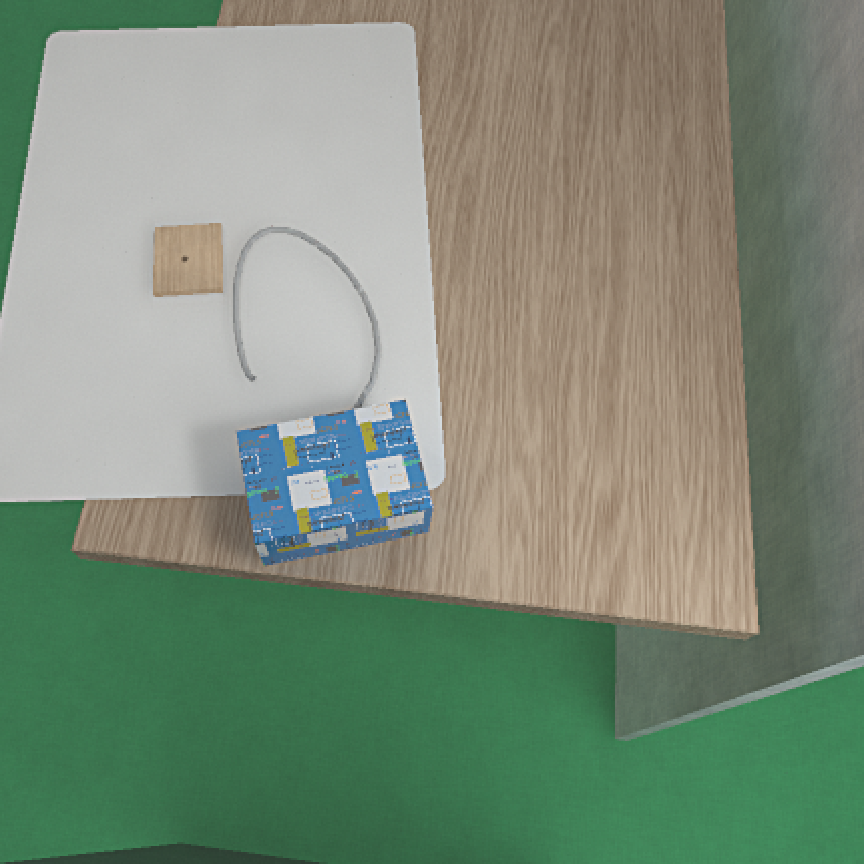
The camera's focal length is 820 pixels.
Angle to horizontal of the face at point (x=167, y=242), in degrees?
0 degrees.
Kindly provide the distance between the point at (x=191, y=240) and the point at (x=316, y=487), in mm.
329 mm.
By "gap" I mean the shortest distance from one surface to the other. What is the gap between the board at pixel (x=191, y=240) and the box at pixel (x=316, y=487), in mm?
187 mm.
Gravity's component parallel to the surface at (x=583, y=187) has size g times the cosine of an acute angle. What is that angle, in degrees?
90 degrees.
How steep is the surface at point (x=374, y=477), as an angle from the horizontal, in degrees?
0 degrees.
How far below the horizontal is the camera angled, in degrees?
64 degrees.
